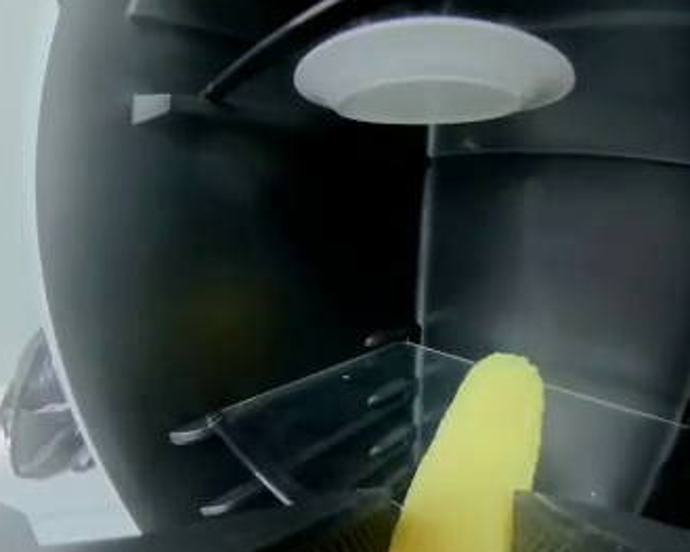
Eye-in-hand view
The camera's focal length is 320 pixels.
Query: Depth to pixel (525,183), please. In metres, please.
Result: Close to 0.252 metres.
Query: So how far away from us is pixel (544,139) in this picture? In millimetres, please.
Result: 237 millimetres.
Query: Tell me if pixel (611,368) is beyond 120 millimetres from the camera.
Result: yes
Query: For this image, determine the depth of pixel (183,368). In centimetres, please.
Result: That's 21.3 centimetres.
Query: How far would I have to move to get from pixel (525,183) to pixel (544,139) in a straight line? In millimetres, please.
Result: ~43 millimetres
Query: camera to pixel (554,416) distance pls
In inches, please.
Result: It's roughly 8.2 inches from the lens.
